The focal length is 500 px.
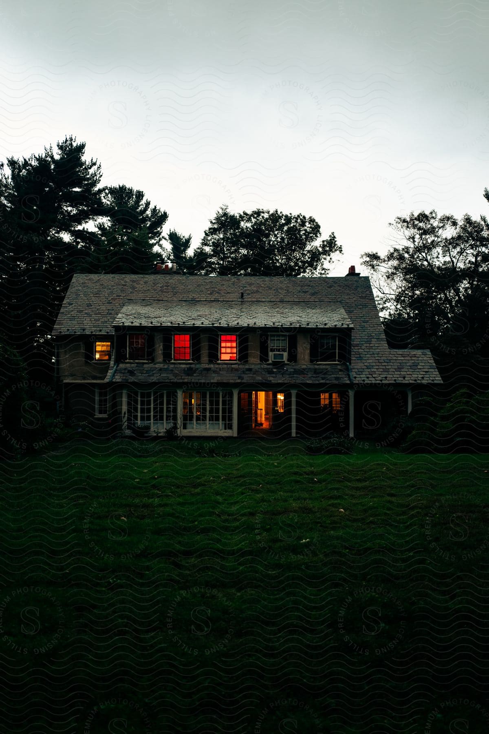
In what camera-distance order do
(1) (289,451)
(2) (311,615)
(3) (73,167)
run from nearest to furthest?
1. (2) (311,615)
2. (1) (289,451)
3. (3) (73,167)

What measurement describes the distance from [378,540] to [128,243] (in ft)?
102

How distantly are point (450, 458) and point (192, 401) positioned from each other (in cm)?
1070

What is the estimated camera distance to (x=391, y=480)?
1093 cm

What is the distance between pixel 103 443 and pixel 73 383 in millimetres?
5838

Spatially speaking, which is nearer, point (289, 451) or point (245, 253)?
point (289, 451)

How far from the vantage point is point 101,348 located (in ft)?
77.3

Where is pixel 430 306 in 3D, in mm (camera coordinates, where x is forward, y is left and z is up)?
(31750, -11810, 3816)

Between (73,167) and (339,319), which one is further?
(73,167)

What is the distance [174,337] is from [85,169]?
894 inches

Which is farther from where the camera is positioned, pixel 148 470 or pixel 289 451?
pixel 289 451

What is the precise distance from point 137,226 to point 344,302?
26330 mm

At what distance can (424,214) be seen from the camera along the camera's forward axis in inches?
1281

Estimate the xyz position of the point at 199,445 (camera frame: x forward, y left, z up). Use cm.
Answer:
(1602, 144, -253)

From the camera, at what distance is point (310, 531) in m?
7.98

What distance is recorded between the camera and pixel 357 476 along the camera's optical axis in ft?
37.2

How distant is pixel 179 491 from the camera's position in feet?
33.3

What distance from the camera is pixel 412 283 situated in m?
32.6

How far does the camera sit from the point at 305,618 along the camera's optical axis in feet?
18.5

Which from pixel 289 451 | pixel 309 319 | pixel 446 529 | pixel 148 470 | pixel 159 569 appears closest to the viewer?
pixel 159 569

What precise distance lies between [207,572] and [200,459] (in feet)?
24.0

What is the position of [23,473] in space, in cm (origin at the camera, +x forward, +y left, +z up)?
(1180, 522, -251)

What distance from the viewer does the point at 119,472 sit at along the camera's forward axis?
1203cm
